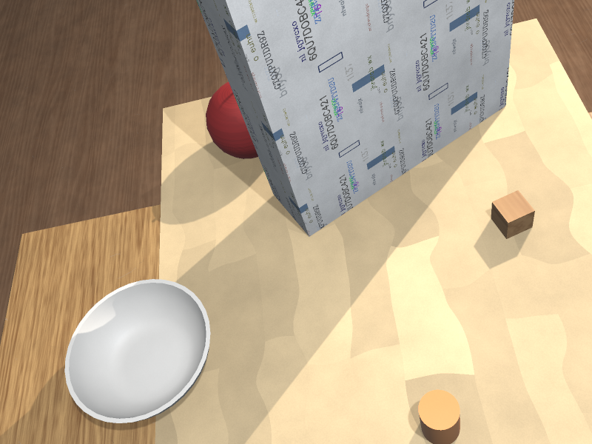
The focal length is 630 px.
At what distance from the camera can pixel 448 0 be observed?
407 mm

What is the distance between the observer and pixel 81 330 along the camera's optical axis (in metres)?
0.455

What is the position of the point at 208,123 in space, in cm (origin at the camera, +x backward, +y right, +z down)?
(-52.6, -7.3, -8.1)

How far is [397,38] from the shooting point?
0.404 m

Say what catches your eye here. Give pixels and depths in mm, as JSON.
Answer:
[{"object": "cylinder", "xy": [439, 416], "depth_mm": 365}, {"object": "block", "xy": [512, 214], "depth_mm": 444}, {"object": "bowl", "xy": [138, 351], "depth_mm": 464}]

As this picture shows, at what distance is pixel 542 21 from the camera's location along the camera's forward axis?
160.0 centimetres

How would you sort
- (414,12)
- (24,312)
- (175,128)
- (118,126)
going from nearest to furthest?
(414,12) → (24,312) → (175,128) → (118,126)

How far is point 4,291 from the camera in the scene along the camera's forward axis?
1.469 meters

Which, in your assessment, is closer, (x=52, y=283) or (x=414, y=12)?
(x=414, y=12)

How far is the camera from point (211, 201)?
21.13 inches

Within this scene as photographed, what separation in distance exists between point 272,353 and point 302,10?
23.1cm

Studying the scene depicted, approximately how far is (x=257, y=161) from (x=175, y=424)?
0.231 m

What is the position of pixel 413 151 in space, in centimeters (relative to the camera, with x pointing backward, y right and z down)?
(-49.6, 9.2, -5.5)

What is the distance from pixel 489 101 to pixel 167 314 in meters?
0.304

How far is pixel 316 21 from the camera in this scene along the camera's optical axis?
0.360 m

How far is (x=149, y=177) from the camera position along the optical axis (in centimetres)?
157.9

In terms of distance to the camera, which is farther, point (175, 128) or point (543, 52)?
point (175, 128)

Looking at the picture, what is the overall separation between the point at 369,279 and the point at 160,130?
1.305 meters
